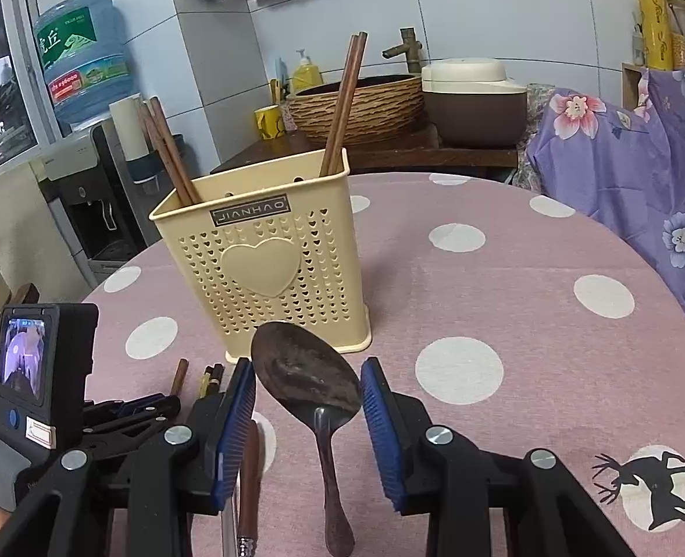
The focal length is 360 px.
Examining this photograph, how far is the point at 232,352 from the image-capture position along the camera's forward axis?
30.4 cm

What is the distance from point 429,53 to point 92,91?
3.314 feet

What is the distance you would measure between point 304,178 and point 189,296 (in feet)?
0.762

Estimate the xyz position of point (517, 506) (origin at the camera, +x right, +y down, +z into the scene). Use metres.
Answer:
(0.041, 0.051, 0.061)

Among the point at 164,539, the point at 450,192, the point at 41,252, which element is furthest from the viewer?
the point at 41,252

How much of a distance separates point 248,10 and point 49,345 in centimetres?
131.4

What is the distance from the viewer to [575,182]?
23.25 inches

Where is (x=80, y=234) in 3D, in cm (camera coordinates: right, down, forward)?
(-83.4, -14.3, 91.6)

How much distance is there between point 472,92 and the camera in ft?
1.940

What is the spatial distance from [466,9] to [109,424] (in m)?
1.255

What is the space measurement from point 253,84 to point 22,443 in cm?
122.6

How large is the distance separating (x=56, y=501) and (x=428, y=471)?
81 millimetres

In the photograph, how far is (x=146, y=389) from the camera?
292 mm

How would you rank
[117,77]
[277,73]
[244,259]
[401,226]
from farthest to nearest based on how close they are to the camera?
1. [277,73]
2. [117,77]
3. [401,226]
4. [244,259]

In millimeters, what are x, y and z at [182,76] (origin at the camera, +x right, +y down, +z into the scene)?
(-434, -569, 812)

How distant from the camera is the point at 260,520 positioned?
0.607 ft

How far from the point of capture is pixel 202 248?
0.235 metres

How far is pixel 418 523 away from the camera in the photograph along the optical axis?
0.565 feet

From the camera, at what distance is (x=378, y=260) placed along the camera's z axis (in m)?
0.407

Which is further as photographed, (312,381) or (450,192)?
(450,192)

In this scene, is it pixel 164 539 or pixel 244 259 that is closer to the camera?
pixel 164 539

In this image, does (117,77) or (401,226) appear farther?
(117,77)

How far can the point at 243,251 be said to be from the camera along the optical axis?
0.775 feet
